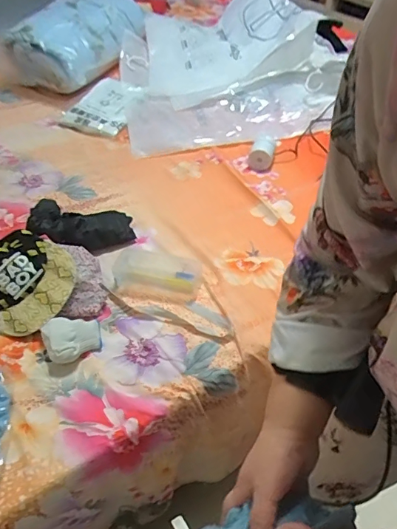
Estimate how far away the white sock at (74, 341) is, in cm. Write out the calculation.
Opposite edges: (42, 340), (101, 340)
Real size ≈ 10.4 cm
Apparent size = 101 - 42 = 59 px
Focal length ≈ 460 px
Distance = focal length * real size / apparent size = 460 * 10.4 / 59 = 81.1 cm
